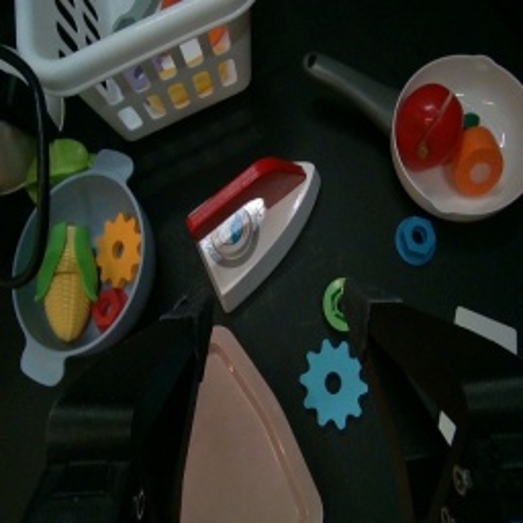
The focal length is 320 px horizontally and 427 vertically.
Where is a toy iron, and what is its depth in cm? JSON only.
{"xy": [248, 227], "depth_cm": 26.3}
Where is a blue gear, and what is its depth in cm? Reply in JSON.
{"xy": [329, 405], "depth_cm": 24.9}
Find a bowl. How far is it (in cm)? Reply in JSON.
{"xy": [90, 199], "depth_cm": 29.0}
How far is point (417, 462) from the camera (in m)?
0.100
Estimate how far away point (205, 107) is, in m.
0.322
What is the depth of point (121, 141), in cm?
33.8
